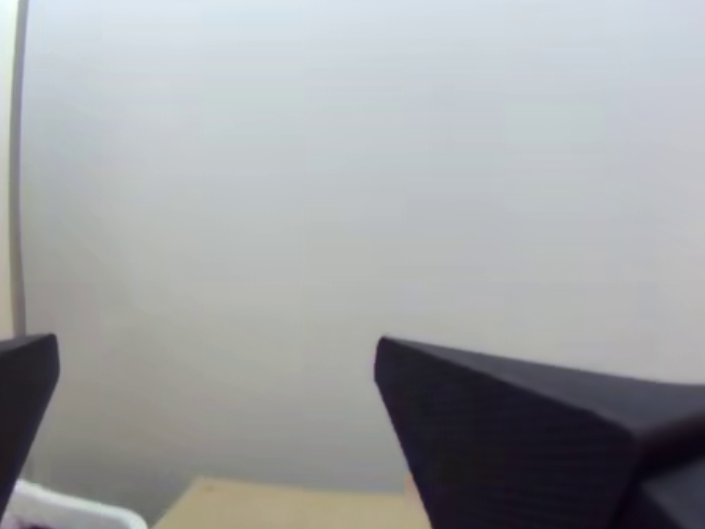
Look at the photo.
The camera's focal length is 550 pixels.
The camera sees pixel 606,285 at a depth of 68 centimetres.
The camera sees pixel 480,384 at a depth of 8 centimetres.
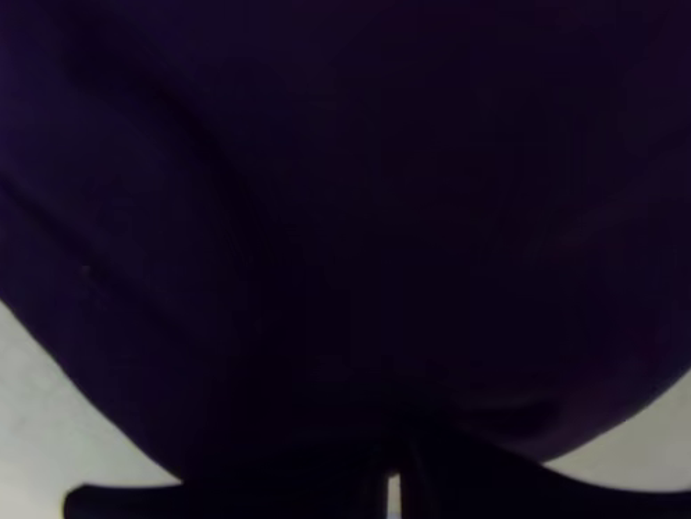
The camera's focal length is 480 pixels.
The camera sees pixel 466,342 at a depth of 10 centimetres.
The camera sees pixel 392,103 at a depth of 7 centimetres.
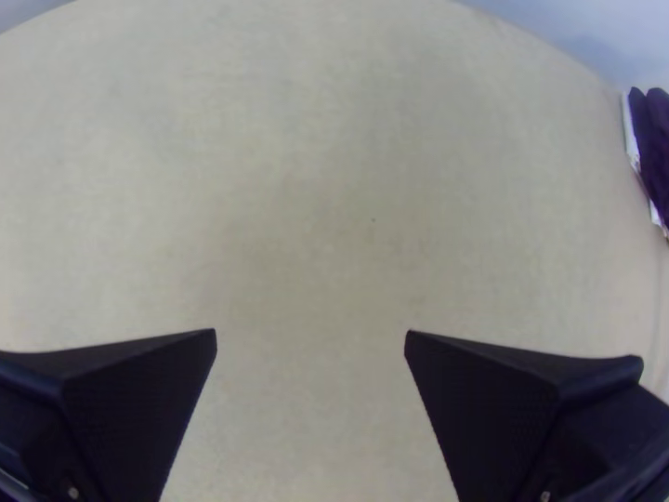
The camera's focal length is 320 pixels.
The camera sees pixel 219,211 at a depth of 18 centimetres.
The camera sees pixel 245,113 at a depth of 19 centimetres.
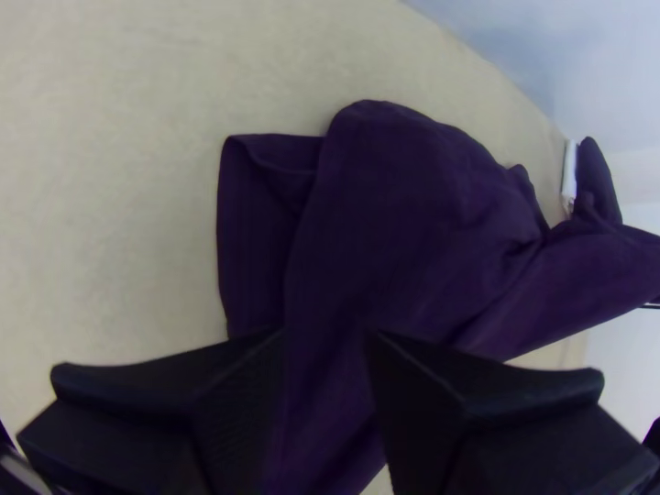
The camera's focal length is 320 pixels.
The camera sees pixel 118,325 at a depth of 14 centimetres.
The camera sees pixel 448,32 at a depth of 30 centimetres.
